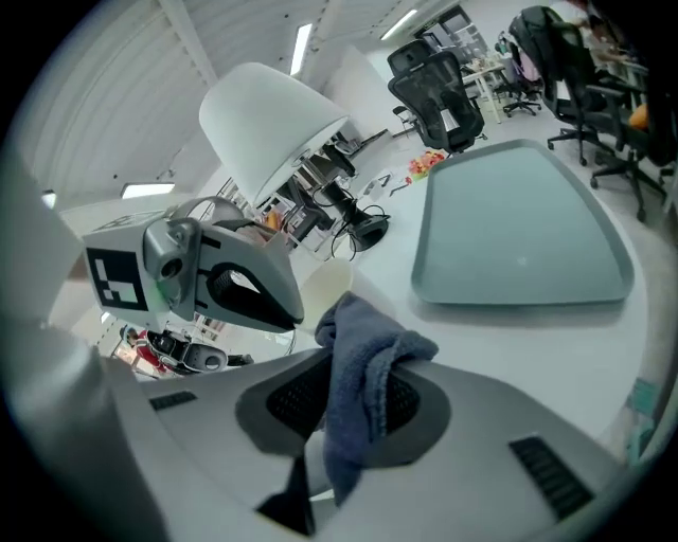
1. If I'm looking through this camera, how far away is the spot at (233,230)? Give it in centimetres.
11.3 centimetres
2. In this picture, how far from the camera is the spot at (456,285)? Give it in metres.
0.150 metres
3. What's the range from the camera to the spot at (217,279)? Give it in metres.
0.122 metres
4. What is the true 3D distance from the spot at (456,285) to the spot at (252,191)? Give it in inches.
10.5 inches
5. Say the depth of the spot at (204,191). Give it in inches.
114.2 inches
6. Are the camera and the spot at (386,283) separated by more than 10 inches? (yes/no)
No
